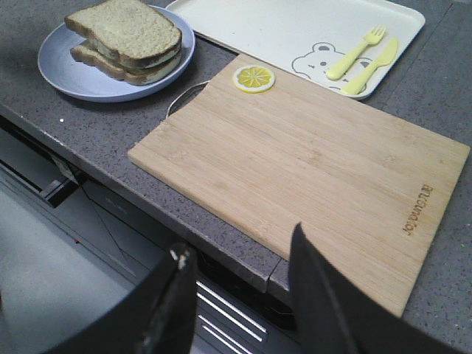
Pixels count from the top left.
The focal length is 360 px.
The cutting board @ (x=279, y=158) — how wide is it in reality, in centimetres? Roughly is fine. 33 centimetres
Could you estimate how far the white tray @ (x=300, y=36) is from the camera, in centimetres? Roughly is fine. 59 centimetres
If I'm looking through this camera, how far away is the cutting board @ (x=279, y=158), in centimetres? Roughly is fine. 42 centimetres
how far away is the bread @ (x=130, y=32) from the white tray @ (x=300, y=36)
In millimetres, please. 267 millimetres
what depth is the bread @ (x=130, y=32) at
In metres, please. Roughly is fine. 0.51 metres
